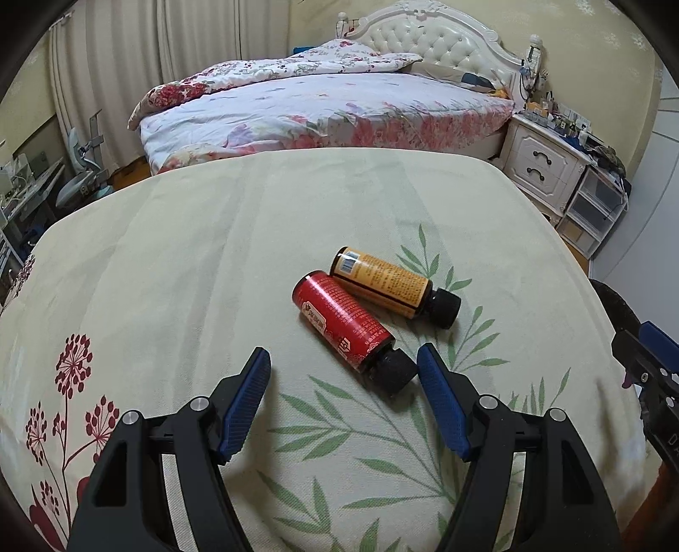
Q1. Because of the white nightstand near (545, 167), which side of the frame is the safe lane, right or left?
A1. left

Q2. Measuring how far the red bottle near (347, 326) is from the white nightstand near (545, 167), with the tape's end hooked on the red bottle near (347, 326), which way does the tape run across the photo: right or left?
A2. right

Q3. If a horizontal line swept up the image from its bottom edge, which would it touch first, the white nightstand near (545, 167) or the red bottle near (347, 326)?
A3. the red bottle

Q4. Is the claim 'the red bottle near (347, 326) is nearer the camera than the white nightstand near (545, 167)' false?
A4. no

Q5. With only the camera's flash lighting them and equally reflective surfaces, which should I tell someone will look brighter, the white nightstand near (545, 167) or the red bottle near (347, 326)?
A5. the red bottle

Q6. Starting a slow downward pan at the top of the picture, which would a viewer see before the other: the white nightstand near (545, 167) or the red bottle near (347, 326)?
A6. the white nightstand

